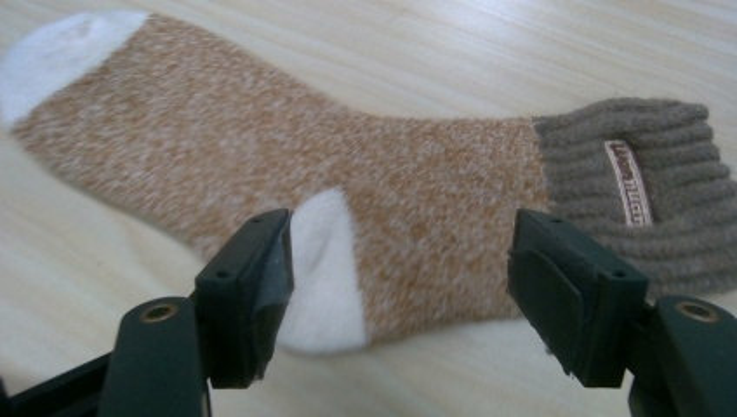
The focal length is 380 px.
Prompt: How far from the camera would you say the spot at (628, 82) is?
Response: 7.4 in

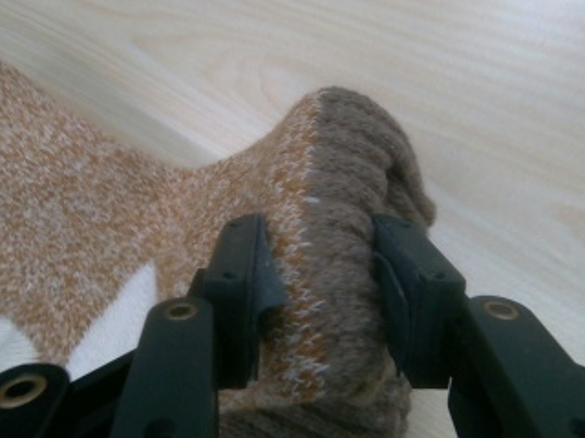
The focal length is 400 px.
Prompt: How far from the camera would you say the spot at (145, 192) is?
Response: 7.4 in

